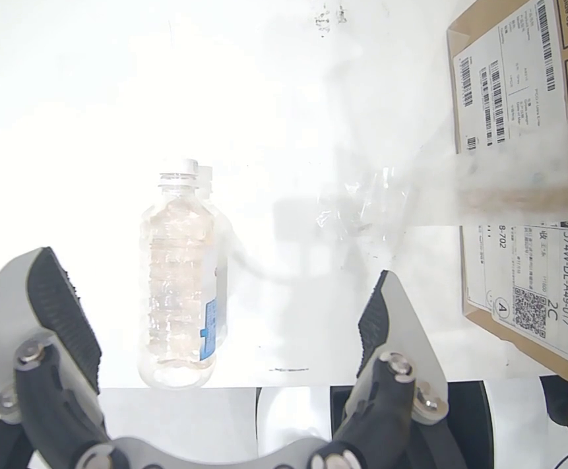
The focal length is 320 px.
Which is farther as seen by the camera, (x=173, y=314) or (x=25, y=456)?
(x=173, y=314)

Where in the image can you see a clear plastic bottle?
(177, 303)

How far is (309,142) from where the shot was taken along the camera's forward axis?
10.87 inches

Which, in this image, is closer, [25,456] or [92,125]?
[25,456]

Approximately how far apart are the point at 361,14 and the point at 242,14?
0.308 feet

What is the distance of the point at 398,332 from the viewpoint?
4.17 inches

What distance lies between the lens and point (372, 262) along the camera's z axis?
29.4cm

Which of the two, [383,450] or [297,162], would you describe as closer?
[383,450]

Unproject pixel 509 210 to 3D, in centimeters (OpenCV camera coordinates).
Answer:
(14.7, -1.5, 23.3)

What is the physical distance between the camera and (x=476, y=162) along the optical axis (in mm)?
258

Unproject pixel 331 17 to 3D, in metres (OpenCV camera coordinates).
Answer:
(0.037, -0.171, 0.266)

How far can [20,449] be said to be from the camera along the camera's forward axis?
62 millimetres

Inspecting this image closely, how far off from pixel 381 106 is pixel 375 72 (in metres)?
0.027

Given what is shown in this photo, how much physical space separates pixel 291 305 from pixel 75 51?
0.971 feet

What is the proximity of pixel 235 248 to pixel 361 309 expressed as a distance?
0.126 meters

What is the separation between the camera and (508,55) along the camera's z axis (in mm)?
211

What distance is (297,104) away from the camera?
10.69 inches

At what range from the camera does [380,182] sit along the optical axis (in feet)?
0.936
